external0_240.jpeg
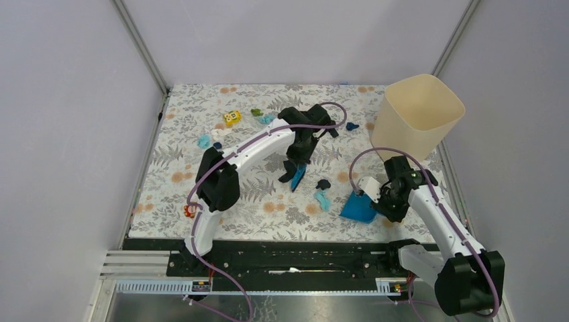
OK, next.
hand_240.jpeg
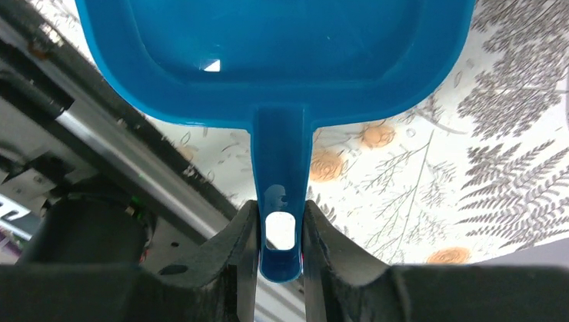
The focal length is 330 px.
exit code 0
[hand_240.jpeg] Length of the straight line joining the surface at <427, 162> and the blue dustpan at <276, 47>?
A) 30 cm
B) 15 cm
B

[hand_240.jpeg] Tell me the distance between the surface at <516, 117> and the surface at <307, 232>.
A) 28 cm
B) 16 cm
B

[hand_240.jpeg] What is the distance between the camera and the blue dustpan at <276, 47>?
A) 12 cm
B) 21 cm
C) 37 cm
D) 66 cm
A

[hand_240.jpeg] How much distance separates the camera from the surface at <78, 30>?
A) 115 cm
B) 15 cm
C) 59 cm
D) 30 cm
B

